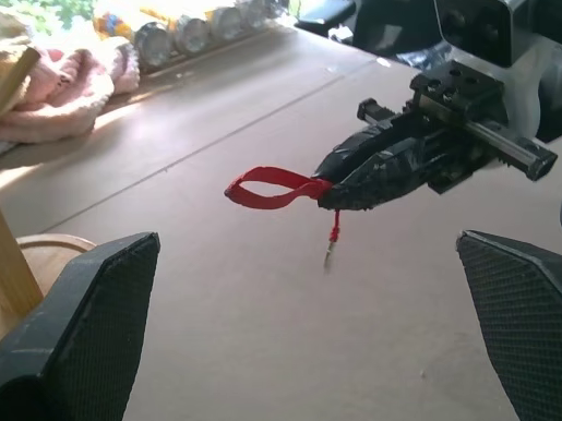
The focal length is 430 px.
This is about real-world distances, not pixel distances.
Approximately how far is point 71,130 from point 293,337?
0.350 meters

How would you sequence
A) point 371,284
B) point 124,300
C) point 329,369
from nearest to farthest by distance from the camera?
point 124,300, point 329,369, point 371,284

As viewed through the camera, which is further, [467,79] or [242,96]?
[242,96]

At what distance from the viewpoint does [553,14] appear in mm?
183

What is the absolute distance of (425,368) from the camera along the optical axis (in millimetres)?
277

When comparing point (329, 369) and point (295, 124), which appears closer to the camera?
point (329, 369)

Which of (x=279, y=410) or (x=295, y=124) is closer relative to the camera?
(x=279, y=410)

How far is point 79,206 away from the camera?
0.385 metres

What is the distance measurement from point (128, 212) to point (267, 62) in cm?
38.7

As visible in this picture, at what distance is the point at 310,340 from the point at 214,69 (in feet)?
1.549

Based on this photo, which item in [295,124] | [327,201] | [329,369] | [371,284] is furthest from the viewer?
[295,124]

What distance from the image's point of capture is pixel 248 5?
2.231ft

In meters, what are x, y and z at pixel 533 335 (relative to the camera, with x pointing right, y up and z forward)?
(0.043, -0.021, 0.074)

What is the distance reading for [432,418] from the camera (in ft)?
0.824

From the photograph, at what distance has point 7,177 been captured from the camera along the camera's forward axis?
41.4cm

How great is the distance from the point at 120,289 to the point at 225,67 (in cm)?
61.7

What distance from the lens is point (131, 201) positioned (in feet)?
1.302

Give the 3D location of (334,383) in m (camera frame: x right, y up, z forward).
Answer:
(0.033, -0.109, 0.267)

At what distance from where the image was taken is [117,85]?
54.7 centimetres

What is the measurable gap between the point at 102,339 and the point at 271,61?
0.656 metres

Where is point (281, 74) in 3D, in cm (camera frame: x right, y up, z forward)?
(-0.1, 20.0, 64.1)

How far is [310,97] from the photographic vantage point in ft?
1.936

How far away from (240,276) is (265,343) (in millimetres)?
61
